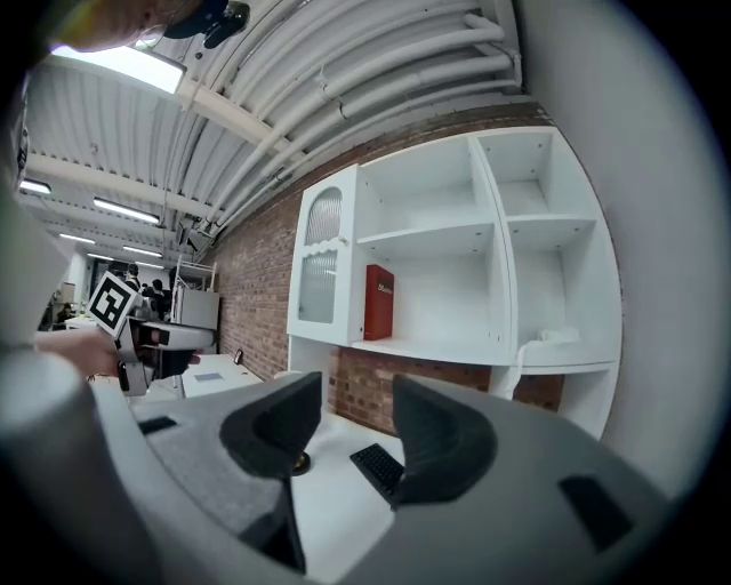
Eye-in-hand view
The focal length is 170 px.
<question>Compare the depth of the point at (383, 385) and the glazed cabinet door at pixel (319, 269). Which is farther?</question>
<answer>The point at (383, 385) is further.</answer>
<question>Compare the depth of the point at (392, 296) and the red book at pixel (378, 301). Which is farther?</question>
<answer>The point at (392, 296) is further.</answer>
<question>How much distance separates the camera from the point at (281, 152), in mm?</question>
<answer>The camera is 1063 millimetres from the point at (281, 152).</answer>
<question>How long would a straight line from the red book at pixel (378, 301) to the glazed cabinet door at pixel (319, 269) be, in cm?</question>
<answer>23.7 centimetres</answer>
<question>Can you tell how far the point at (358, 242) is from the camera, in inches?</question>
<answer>That's 21.0 inches.</answer>
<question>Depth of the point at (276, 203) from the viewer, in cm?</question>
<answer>The point at (276, 203) sits about 151.9 centimetres away.</answer>
